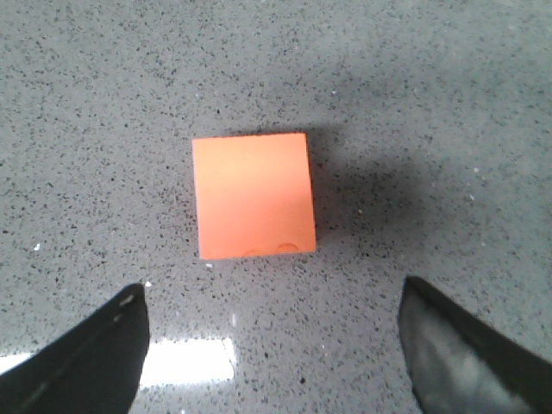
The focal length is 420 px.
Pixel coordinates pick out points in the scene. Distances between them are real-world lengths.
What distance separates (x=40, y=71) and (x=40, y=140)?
0.046 metres

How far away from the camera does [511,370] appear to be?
72 millimetres

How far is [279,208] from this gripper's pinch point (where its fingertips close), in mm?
102

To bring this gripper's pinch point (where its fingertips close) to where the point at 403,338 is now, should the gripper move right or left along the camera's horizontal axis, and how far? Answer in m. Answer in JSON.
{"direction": "right", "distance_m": 0.032}

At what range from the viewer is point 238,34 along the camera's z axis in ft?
0.948

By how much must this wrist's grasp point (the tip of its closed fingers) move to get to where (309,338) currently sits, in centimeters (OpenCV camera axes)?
(2.0, 5.7, 15.2)

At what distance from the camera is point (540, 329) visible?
27.7 centimetres

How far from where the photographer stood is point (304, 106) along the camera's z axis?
0.285m

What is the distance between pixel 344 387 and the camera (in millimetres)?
266

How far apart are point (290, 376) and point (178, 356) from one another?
0.070 m

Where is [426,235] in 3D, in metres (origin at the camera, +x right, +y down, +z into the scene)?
(0.100, 0.025, 0.280)

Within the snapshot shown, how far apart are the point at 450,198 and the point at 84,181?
0.238m

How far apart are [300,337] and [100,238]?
0.460 ft

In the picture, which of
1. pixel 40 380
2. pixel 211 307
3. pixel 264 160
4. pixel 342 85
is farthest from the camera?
pixel 342 85

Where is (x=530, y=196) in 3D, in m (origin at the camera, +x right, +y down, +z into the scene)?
(0.172, -0.001, 0.286)

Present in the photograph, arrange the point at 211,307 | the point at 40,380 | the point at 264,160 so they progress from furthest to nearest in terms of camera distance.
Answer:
the point at 211,307
the point at 264,160
the point at 40,380

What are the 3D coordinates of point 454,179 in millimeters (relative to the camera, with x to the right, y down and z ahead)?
(121, -12, 285)

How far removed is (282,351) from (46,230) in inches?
6.51

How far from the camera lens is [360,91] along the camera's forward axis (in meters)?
0.289

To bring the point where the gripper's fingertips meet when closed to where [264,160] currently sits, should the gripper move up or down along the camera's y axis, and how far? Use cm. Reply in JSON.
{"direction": "up", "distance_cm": 5.1}

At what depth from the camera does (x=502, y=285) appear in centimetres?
27.9

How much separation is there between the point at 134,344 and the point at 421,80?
0.853 ft

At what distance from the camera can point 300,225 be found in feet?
0.706

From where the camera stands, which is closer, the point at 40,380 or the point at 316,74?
the point at 40,380

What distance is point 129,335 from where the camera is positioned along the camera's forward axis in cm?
9.8

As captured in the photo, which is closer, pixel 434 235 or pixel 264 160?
pixel 264 160
